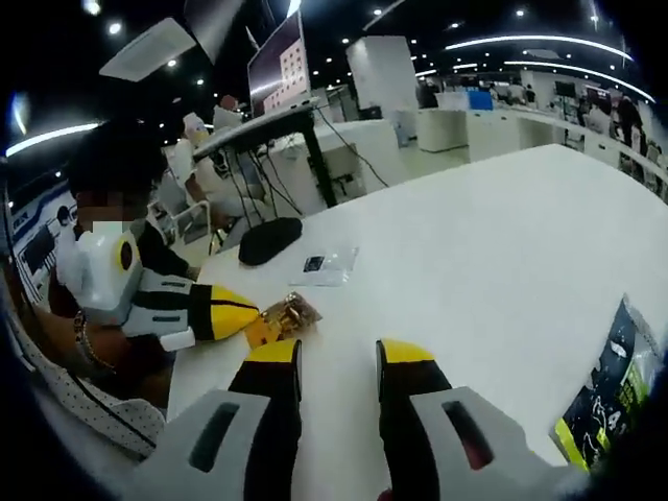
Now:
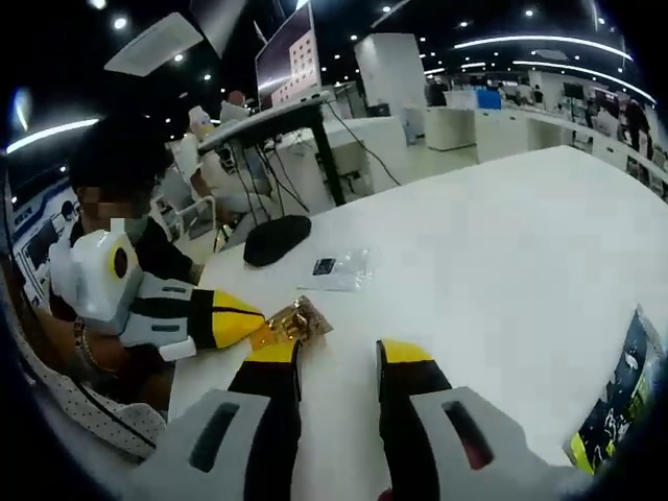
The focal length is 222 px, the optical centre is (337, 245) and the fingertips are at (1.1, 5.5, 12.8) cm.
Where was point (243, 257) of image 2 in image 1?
[238, 257]
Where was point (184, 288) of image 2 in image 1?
[183, 283]
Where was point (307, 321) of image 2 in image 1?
[299, 314]
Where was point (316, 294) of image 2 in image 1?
[307, 290]
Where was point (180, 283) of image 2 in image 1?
[179, 279]
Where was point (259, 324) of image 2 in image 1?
[254, 316]
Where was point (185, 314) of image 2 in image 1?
[185, 306]
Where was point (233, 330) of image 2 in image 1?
[230, 322]
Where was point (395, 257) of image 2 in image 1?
[381, 254]
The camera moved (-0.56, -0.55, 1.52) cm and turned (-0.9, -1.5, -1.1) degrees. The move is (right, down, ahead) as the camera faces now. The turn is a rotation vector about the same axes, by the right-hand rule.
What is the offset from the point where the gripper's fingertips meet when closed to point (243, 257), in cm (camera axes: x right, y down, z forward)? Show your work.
Match in image 1: (238, 257)
Lens distortion: small
Without the rotation = (238, 257) rotated by (0.9, 1.5, 1.1) degrees = (245, 252)
Parallax in y = 252 - 257 = -5 px, too small to triangulate
Depth by eye ≈ 27.6 cm
Right of the camera ≈ -12.5 cm
Down from the camera ≈ 1.5 cm
Offset = (right, down, depth) - fingertips = (-12.5, 1.5, 27.6) - (1.1, 5.5, 12.8) = (-13.6, -4.0, 14.8) cm
Between the fingers? no
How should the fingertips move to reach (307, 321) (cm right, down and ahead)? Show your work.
Match in image 1: (299, 314)
Lens distortion: small
Without the rotation = (299, 314) rotated by (0.9, 1.5, 1.1) degrees = (304, 309)
Parallax in y = 309 - 321 = -12 px
Pixels from centre = 309 - 245 = 64 px
Depth = (focal length × move down - pixels from centre × move ahead) / parallax = (222 × (-0.55) - 64 × 1.52) / (-12) = (-122.1 - 97.28) / (-12) = -219.38 / (-12) = 18.3 cm
Right of the camera ≈ -2.6 cm
Down from the camera ≈ 6.6 cm
Offset = (right, down, depth) - fingertips = (-2.6, 6.6, 18.3) - (1.1, 5.5, 12.8) = (-3.7, 1.1, 5.5) cm
Between the fingers? no
